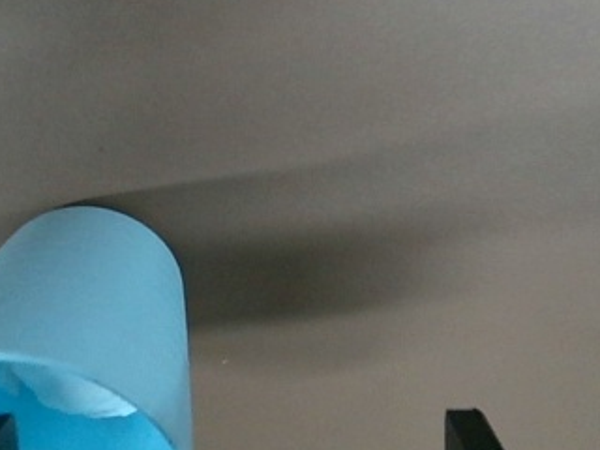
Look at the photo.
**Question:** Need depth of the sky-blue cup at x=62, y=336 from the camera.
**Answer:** 15.0 centimetres.

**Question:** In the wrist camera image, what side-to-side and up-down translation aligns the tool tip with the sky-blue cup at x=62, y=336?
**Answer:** Left: 3.5 centimetres / up: 2.4 centimetres.

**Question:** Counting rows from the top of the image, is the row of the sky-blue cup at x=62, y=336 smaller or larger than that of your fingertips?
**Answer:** Smaller.

